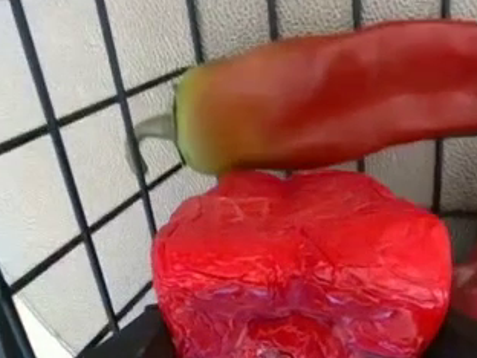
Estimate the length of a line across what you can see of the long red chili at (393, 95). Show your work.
Physical size ~ 3.1 cm
Edge pixels: (383, 22), (401, 143)
Size in pixels = sqrt((401 - 383)**2 + (143 - 22)**2) = 122 px
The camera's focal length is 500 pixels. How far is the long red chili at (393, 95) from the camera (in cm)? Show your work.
Distance = focal length * physical size / size in pixels = 500 * 3.1 / 122 = 12.7 cm
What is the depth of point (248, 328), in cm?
9.4
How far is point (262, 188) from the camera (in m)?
0.104
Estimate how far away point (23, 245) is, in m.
0.213
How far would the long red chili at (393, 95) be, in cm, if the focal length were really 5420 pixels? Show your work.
Distance = focal length * physical size / size in pixels = 5420 * 3.1 / 122 = 137.7 cm
